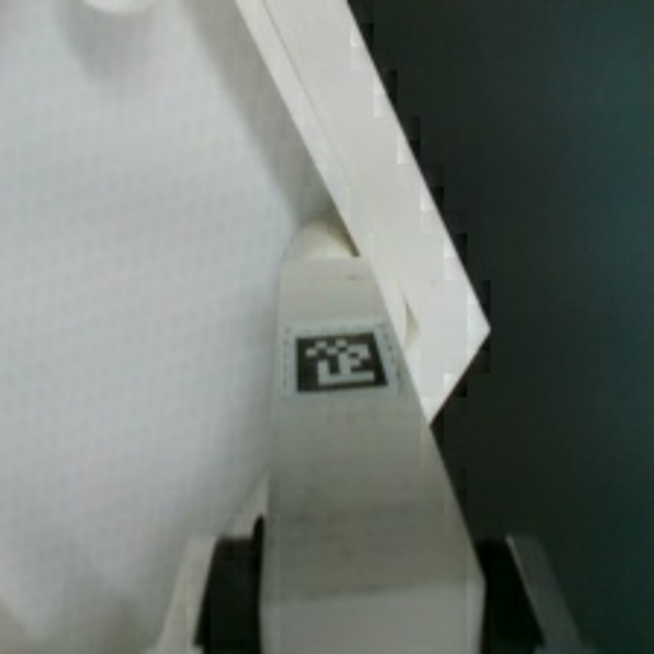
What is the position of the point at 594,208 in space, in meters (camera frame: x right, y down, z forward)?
(0.116, -0.028, 0.205)

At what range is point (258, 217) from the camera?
183 mm

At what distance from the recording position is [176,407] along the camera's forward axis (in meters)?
0.193

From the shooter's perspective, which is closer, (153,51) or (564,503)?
(153,51)

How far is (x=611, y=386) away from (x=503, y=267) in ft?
0.227

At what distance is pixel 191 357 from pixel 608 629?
0.762 ft

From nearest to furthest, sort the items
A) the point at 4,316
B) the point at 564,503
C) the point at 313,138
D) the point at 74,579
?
the point at 313,138 → the point at 4,316 → the point at 74,579 → the point at 564,503

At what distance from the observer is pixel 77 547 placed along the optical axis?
0.199 metres

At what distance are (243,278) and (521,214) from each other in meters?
0.120

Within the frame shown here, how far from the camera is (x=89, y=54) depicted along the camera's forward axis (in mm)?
165

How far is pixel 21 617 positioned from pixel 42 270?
0.091m

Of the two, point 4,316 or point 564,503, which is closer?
point 4,316

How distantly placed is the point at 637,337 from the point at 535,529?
0.071 meters

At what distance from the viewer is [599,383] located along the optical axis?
0.221m

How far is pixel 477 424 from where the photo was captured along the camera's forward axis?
0.708ft

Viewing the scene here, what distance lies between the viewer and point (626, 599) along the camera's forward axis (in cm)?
24.8

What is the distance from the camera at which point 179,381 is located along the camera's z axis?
191mm

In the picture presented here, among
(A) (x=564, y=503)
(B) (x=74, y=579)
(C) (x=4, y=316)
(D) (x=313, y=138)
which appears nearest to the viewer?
(D) (x=313, y=138)

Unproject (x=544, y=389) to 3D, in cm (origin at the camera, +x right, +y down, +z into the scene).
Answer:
(10.0, 1.8, 21.8)

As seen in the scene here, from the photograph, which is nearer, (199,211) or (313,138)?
(313,138)

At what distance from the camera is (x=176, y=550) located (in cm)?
20.5

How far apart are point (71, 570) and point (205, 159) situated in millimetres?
118

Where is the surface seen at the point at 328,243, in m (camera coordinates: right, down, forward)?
(-0.001, -0.016, 0.170)
